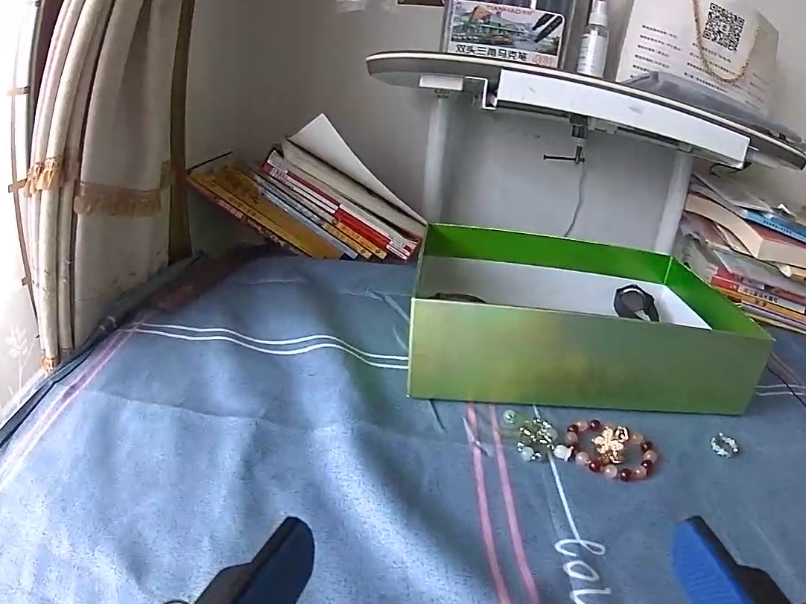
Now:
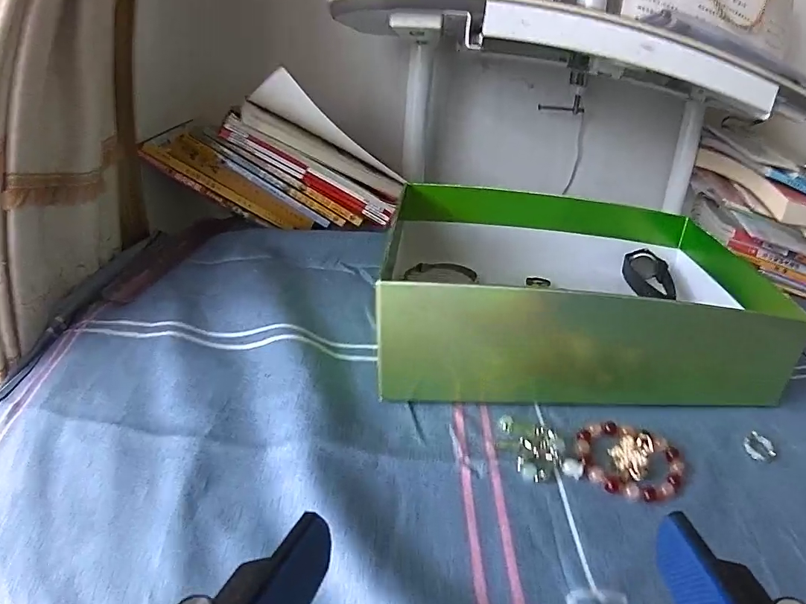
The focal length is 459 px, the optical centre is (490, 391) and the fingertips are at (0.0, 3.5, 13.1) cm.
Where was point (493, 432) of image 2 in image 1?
[499, 424]
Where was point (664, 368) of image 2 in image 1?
[644, 380]
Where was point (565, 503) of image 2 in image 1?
[555, 477]
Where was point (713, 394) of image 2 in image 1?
[686, 402]
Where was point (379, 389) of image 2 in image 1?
[407, 388]
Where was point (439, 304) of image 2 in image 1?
[462, 320]
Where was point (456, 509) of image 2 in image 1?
[469, 477]
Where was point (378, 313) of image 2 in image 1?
[411, 325]
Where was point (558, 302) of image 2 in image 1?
[560, 323]
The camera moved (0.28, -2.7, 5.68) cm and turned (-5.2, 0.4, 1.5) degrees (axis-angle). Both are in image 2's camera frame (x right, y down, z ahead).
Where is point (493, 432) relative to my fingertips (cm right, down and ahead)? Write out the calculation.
Same point in image 1: (499, 424)
Lens distortion: small
Corrected for the turn = (499, 424) rotated by (5.2, -0.4, -1.5) degrees = (496, 382)
Parallax in y = 382 - 432 = -50 px
Pixels from centre = 382 - 391 = -9 px
Depth = (focal length * move down - pixels from centre * move ahead) / parallax = (459 * (-2.7) - (-9) * 5.68) / (-50) = (-1239.3 - (-51.12)) / (-50) = -1188.18 / (-50) = 23.8 cm
Right of the camera = (x - centre x) * depth / focal length = (493 - 490) * 23.8 / 459 = 0.2 cm
Down from the camera = (y - centre y) * depth / focal length = (432 - 391) * 23.8 / 459 = 2.1 cm
From the fingertips = (right, down, depth) - fingertips = (0.2, 2.1, 23.8) - (0.0, 3.5, 13.1) = (0.2, -1.4, 10.7) cm
If I closed now, would that point be between the fingertips? no
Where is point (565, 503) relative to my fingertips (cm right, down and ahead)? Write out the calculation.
Same point in image 1: (555, 477)
Lens distortion: small
Corrected for the turn = (555, 477) rotated by (5.2, -0.4, -1.5) degrees = (553, 433)
Parallax in y = 433 - 503 = -70 px
Pixels from centre = 433 - 391 = 42 px
Depth = (focal length * move down - pixels from centre * move ahead) / parallax = (459 * (-2.7) - 42 * 5.68) / (-70) = (-1239.3 - 238.56) / (-70) = -1477.86 / (-70) = 21.1 cm
Right of the camera: about 3.5 cm
Down from the camera: about 5.3 cm
From the fingertips = (right, down, depth) - fingertips = (3.5, 5.3, 21.1) - (0.0, 3.5, 13.1) = (3.5, 1.8, 8.0) cm
If I closed now, would that point be between the fingertips? no
